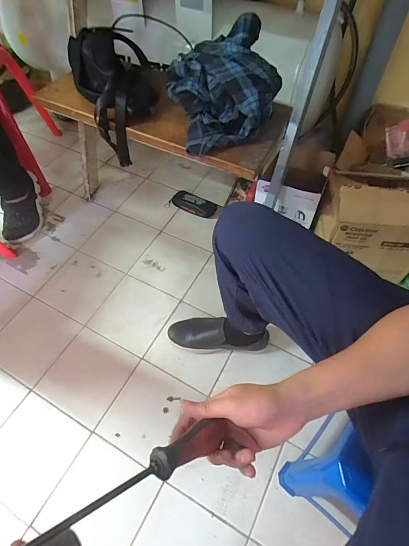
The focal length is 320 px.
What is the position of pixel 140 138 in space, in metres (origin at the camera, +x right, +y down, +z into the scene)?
(-0.145, -0.305, 0.732)

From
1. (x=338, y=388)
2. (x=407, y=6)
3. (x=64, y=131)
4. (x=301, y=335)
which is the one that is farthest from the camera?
(x=64, y=131)

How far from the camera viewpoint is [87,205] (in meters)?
1.135

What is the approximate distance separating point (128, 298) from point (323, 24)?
2.503 ft

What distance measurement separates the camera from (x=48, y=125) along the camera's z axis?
4.192 ft

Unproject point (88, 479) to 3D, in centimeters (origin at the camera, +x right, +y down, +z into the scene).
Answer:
(-25.3, 44.9, 70.4)

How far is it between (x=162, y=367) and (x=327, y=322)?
0.516 metres

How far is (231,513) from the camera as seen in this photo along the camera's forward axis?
667mm

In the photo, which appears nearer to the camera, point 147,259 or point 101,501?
point 101,501

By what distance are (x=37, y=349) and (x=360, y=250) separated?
0.879 meters

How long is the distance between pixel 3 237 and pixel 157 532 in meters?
0.905

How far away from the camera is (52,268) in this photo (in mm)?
1002

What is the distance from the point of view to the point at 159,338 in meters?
0.887

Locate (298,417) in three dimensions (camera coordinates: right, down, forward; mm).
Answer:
(108, 165, 369)

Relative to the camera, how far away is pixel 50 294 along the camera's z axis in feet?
3.093

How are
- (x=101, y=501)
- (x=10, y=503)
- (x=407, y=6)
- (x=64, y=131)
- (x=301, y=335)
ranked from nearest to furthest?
(x=101, y=501), (x=301, y=335), (x=10, y=503), (x=407, y=6), (x=64, y=131)

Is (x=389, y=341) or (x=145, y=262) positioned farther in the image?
(x=145, y=262)

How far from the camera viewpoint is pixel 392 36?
3.053 ft

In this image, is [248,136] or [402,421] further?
[248,136]

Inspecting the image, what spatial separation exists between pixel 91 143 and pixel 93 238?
294 millimetres

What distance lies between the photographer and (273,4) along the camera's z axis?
31.60 inches

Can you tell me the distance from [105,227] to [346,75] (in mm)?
898

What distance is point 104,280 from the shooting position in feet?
3.177
